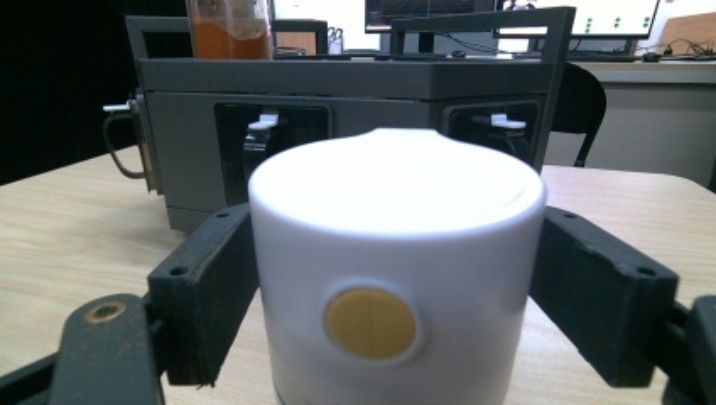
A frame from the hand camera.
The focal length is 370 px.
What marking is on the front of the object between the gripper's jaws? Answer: A round yellow spot
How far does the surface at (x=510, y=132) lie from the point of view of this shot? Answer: about 8.1 inches
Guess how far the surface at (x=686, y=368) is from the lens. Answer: about 2.4 inches
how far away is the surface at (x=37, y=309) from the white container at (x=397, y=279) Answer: about 9.9 inches
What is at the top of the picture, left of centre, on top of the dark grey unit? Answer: It is a clear container with something orange-brown inside.
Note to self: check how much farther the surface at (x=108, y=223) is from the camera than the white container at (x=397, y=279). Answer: about 10.4 inches
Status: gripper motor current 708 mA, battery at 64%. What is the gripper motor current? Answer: 708 mA
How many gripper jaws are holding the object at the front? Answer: Two jaws
